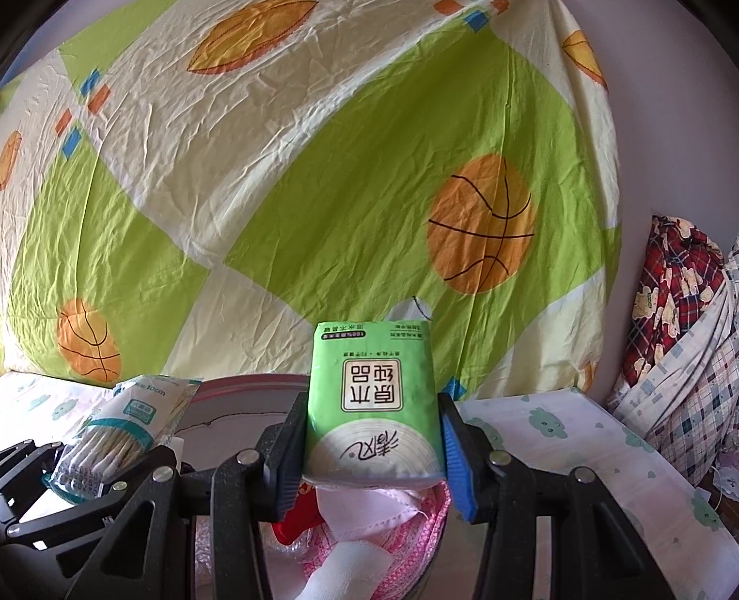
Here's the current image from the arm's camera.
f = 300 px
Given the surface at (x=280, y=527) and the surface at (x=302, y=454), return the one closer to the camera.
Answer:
the surface at (x=302, y=454)
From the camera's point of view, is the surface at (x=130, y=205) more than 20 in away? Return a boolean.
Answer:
false
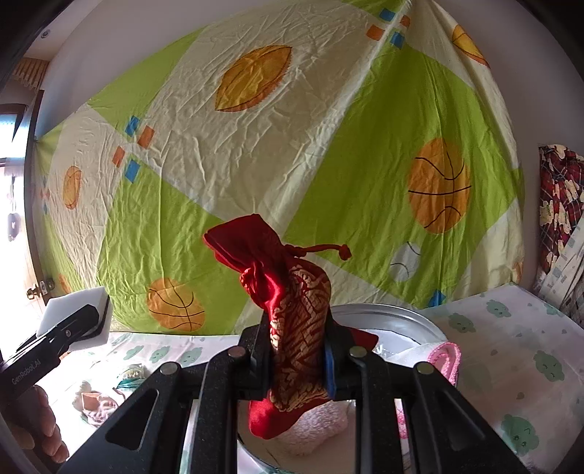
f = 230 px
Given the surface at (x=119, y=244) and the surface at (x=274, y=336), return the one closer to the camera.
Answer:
the surface at (x=274, y=336)
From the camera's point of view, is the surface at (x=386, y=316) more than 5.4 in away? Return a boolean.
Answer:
true
